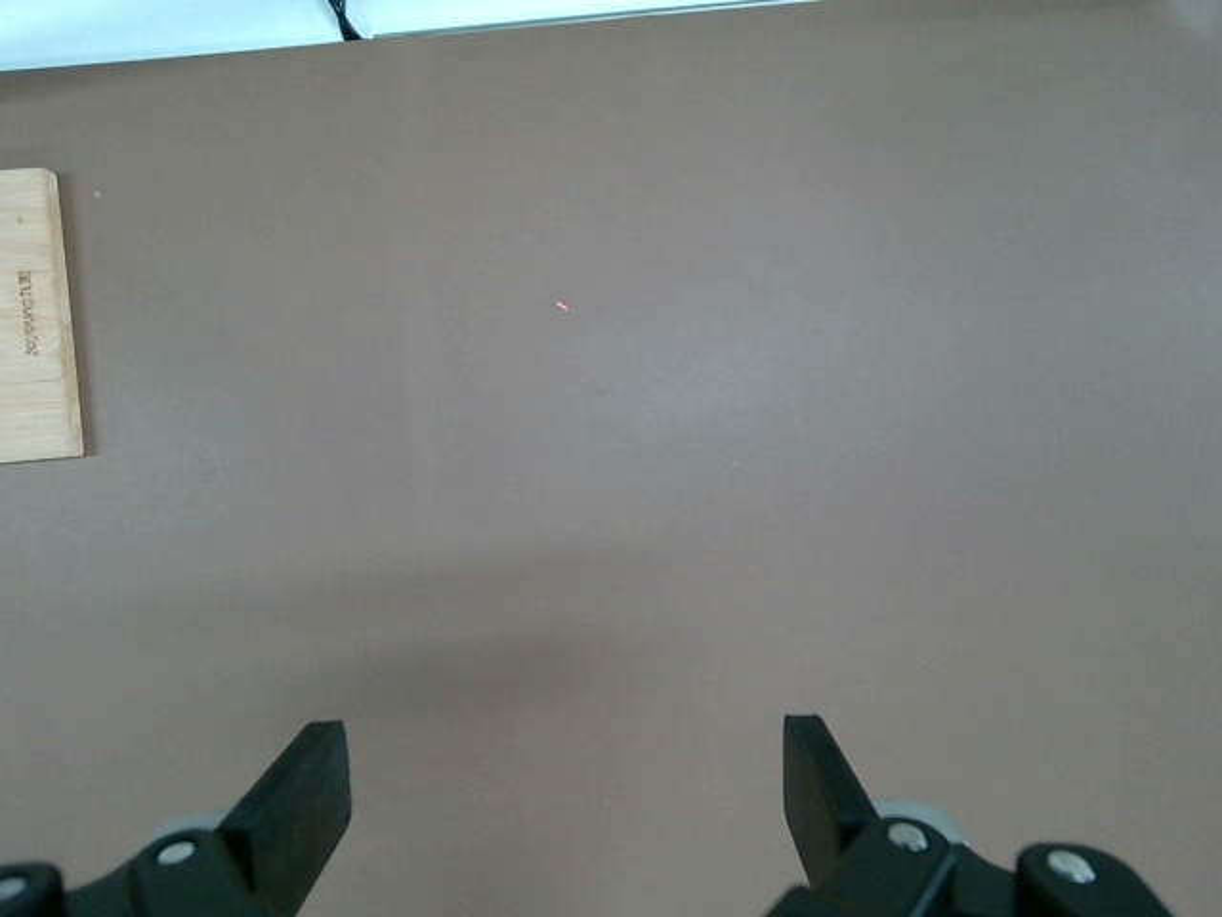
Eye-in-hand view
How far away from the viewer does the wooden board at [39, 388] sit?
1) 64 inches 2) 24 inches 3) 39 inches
2
